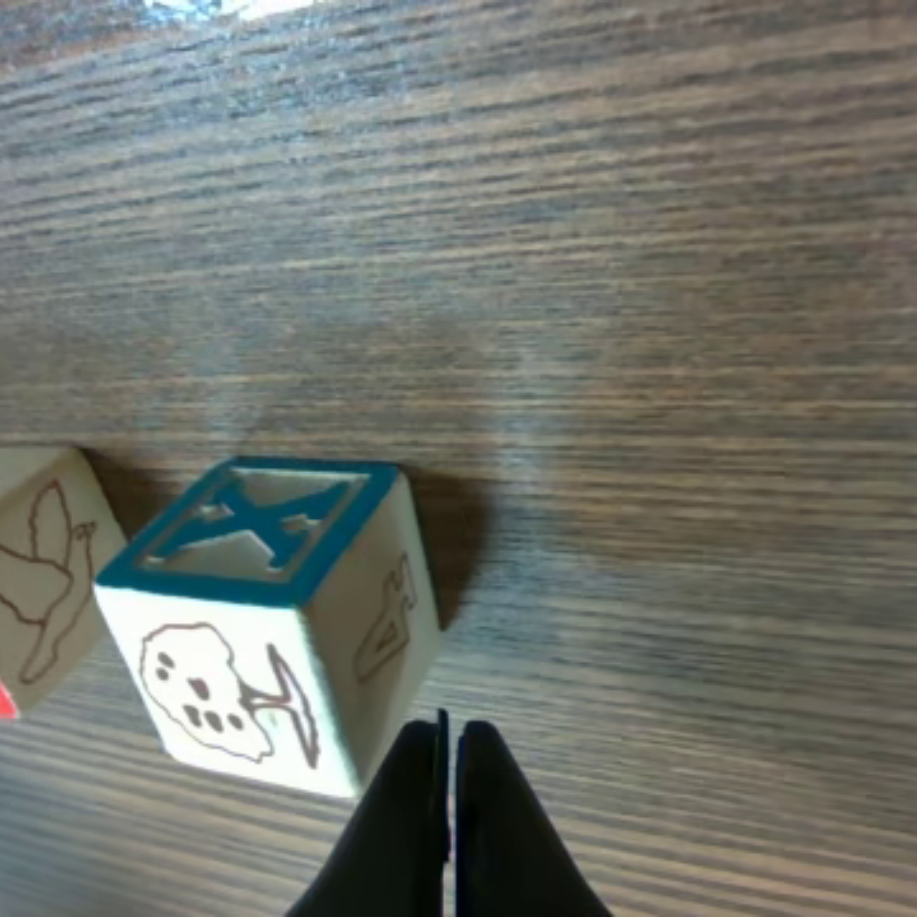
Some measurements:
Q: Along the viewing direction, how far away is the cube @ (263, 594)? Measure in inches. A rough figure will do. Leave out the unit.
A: 4
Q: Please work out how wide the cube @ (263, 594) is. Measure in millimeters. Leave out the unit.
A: 42
